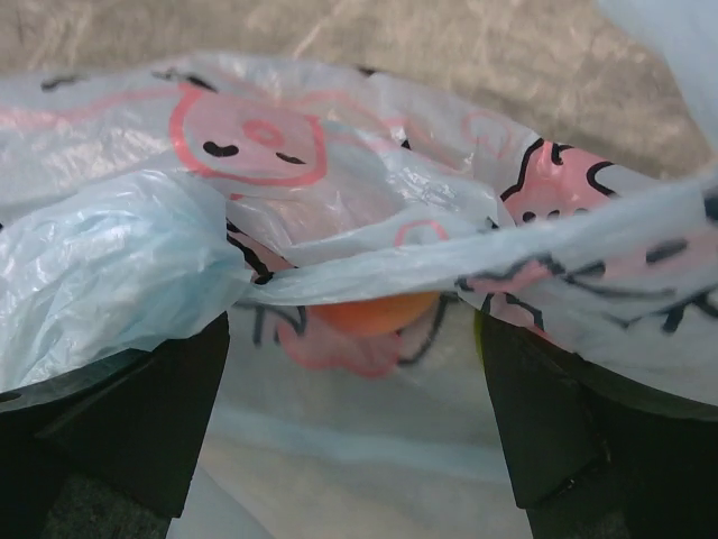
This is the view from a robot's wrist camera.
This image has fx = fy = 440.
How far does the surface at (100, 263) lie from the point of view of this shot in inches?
4.3 in
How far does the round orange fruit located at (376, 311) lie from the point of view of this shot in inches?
7.3 in
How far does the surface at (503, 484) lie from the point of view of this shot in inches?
8.4 in
